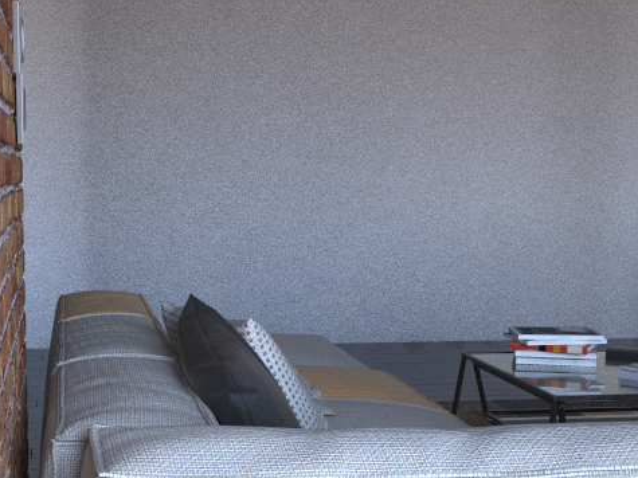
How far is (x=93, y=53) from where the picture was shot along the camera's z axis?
650cm

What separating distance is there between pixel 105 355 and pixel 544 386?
1497 millimetres

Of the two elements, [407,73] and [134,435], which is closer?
[134,435]

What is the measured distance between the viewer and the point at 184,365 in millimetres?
2244

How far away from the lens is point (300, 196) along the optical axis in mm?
6792

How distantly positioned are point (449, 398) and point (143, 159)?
2.31 m

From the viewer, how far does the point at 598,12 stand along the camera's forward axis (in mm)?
7084

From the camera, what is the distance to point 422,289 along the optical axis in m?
6.98

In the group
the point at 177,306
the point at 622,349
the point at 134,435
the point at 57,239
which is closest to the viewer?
the point at 134,435

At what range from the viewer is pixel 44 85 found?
6.46m

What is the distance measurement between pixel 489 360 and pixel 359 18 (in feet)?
11.0

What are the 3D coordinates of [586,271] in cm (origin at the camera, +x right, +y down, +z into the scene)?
(156, 20, 718)

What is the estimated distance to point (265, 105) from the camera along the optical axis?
264 inches

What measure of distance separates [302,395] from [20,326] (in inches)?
24.0

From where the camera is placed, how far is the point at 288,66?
22.1 feet

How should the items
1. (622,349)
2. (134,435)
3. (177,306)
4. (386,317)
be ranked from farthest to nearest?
(386,317)
(622,349)
(177,306)
(134,435)

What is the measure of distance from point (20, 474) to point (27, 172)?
4535 millimetres

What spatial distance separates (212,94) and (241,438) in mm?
5187

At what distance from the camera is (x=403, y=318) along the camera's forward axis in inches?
274

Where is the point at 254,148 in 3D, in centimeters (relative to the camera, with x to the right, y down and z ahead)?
(-36, -51, 672)

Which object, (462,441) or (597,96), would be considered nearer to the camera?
(462,441)

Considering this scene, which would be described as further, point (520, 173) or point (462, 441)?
point (520, 173)

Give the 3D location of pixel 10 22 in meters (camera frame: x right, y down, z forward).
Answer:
(-0.53, -0.37, 2.02)
